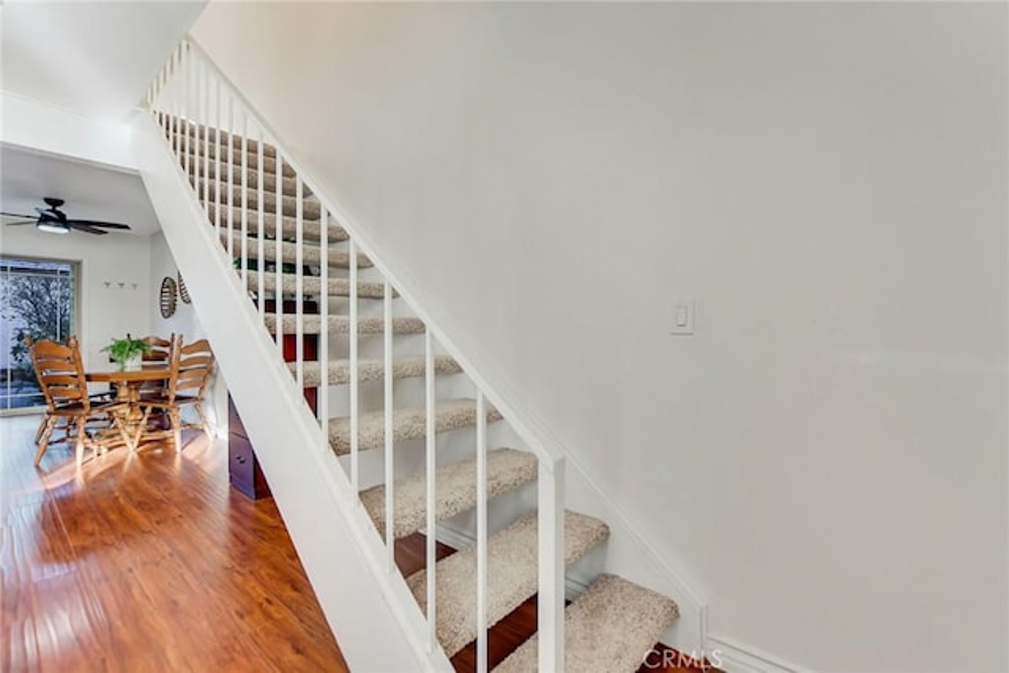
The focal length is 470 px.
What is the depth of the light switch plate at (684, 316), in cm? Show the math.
Edges: (683, 300), (683, 335)
True size: about 11.6 cm
Size in pixels = 335 - 300 = 35 px
Distance from the camera = focal length * true size / size in pixels = 470 * 11.6 / 35 = 155.8 cm
